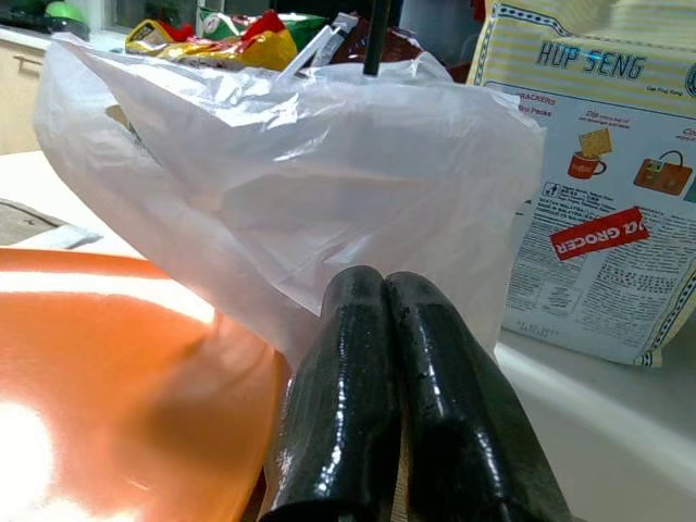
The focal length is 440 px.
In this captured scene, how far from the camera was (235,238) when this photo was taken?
0.513 feet

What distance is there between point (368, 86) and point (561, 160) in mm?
129

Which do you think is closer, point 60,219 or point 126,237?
point 126,237

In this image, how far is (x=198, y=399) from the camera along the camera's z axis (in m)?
0.163

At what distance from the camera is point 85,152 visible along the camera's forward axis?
151 mm

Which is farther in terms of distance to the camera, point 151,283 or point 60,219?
point 60,219

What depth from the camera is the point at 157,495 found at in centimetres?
12.8

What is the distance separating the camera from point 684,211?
0.670 ft

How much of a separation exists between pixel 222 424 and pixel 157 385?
34 mm

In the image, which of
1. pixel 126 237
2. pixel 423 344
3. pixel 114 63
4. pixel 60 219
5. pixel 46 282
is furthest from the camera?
pixel 60 219

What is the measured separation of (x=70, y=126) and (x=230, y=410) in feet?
0.375

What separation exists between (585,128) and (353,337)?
19.5 cm

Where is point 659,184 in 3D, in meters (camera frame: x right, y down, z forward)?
(0.147, -0.034, 0.204)

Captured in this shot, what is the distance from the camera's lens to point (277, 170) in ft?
0.431

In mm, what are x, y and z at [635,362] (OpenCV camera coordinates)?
(165, 61, 248)

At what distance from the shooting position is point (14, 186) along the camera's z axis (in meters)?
0.334

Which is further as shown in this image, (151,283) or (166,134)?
(151,283)

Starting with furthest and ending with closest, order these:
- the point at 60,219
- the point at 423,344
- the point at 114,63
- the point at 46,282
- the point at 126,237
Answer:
1. the point at 60,219
2. the point at 46,282
3. the point at 126,237
4. the point at 114,63
5. the point at 423,344

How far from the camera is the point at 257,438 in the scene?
149mm

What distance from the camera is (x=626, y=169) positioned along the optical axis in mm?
207

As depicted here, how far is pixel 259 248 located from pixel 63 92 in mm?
85

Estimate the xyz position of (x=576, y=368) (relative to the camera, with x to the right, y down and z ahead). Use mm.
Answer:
(131, 63, 246)

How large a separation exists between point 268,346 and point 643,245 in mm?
190
